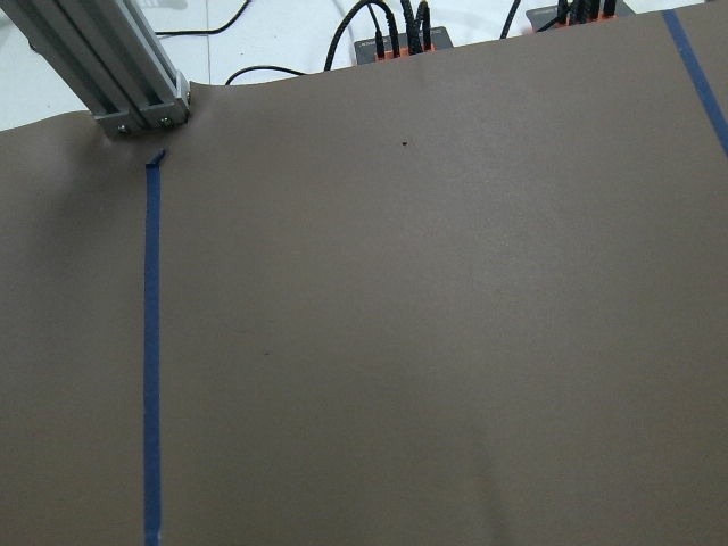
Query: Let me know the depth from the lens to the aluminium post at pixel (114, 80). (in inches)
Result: Roughly 14.1 inches
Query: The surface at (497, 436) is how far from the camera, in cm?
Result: Roughly 30.0 centimetres
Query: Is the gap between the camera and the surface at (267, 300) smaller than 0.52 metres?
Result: Yes
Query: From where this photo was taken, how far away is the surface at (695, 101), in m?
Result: Roughly 0.370 metres
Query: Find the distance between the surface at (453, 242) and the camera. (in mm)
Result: Roughly 348 millimetres
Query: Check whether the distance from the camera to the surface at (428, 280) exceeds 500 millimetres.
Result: No
